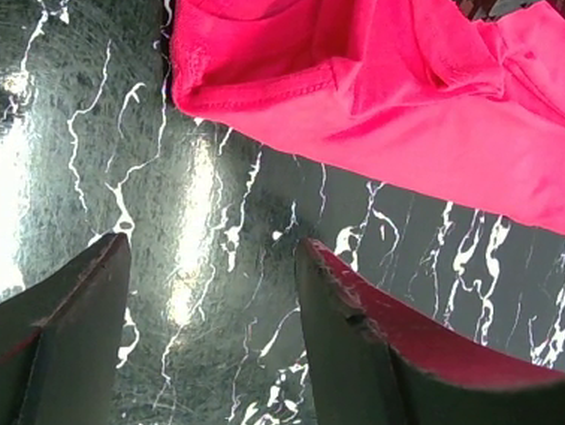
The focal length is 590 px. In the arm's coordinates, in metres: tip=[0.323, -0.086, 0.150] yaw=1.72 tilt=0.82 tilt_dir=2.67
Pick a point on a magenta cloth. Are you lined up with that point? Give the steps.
Magenta cloth: at (325, 42)
Where the gripper would land if it went straight down: (51, 155)
Error right in the image: about 0.142 m
Error up in the image: about 0.051 m
Image right, in the arm's axes = (cos(yaw), sin(yaw)) = (cos(1.72), sin(1.72)) = (-0.149, 0.989)
Image up, in the arm's axes = (-sin(yaw), cos(yaw)) = (-0.989, -0.149)
Move = error right * image right + error up * image up = 0.142 * (-0.149, 0.989) + 0.051 * (-0.989, -0.149) = (-0.072, 0.133) m
Goal = tip + move = (0.323, -0.086) + (-0.072, 0.133) = (0.251, 0.047) m
Distance to move = sqrt((-0.072)^2 + 0.133^2) = 0.151 m
Lined up (within 0.02 m)? 0.151 >= 0.02, so no
